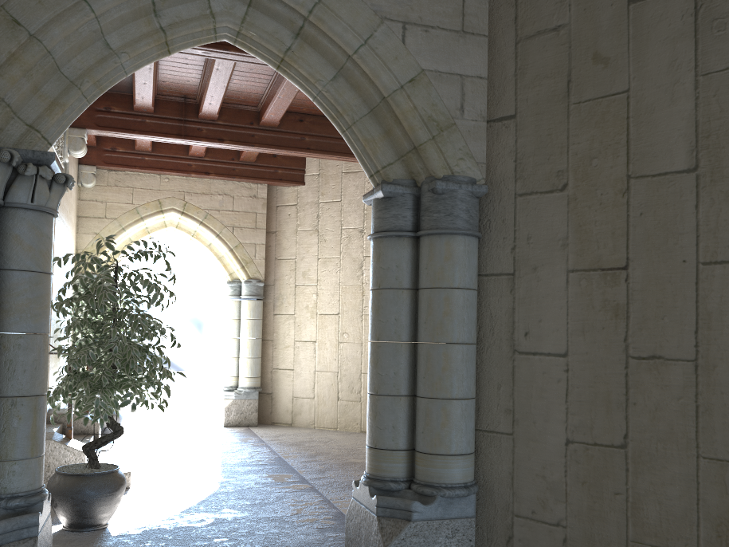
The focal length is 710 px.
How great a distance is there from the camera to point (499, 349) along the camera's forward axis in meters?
3.03

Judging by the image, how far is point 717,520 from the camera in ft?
7.72

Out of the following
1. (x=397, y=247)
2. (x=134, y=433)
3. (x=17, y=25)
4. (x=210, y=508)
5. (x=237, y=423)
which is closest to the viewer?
(x=17, y=25)

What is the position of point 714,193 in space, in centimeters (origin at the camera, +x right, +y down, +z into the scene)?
(122, -28, 247)

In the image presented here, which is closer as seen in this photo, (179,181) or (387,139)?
(387,139)

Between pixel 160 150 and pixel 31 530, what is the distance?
20.6 ft

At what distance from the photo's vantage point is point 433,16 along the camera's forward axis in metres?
3.06

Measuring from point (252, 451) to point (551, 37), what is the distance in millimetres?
4773

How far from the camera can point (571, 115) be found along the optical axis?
2889mm

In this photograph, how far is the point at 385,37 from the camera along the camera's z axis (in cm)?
299

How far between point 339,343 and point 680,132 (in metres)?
6.03

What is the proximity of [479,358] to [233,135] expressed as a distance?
463 cm

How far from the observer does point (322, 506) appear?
14.5 ft

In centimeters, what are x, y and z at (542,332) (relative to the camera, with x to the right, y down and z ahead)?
(73, 24, 289)

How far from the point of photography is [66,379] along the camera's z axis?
3814mm

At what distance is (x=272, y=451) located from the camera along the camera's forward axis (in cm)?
655

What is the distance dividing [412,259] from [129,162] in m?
5.91

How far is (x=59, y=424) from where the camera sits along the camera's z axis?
229 inches

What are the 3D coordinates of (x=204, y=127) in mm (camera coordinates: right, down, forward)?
(-1542, -1404, 6919)

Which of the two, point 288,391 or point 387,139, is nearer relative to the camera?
point 387,139

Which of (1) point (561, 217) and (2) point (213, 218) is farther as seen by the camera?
(2) point (213, 218)

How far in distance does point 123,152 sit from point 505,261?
244 inches

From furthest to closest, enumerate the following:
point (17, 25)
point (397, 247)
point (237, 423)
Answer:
1. point (237, 423)
2. point (397, 247)
3. point (17, 25)
